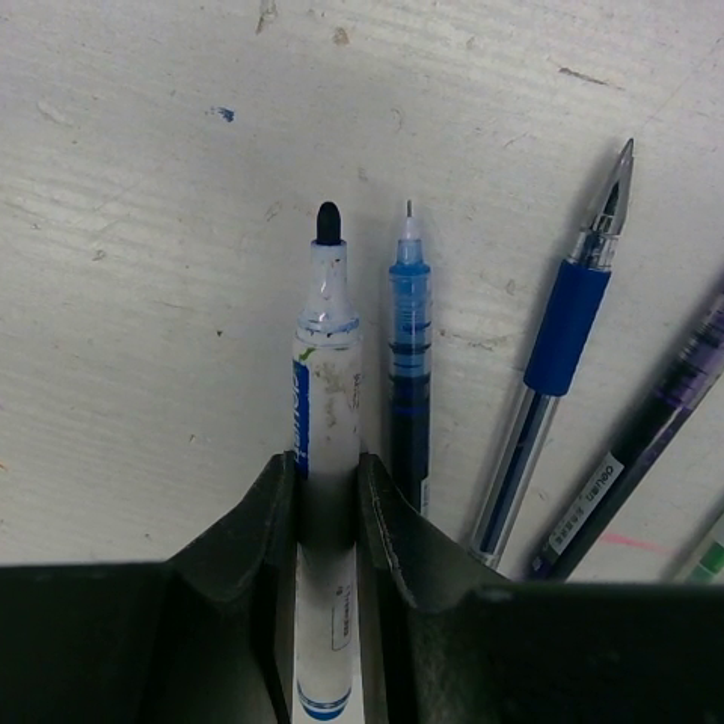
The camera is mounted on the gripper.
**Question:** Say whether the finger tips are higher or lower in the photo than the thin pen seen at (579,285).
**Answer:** lower

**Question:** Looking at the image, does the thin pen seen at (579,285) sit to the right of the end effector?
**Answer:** yes

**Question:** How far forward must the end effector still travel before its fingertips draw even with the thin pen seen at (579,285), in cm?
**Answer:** about 1.2 centimeters

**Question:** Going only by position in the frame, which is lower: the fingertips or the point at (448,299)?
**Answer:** the fingertips

